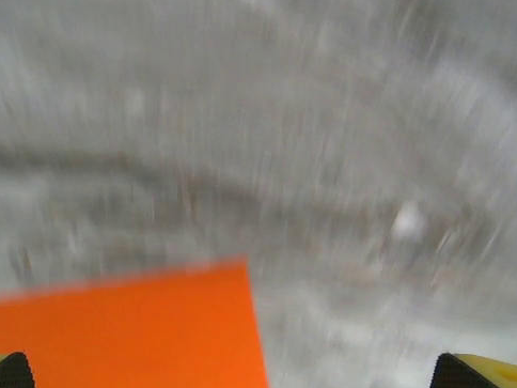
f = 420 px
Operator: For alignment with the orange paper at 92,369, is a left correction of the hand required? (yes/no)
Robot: yes
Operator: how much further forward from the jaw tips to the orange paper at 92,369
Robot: approx. 84 mm
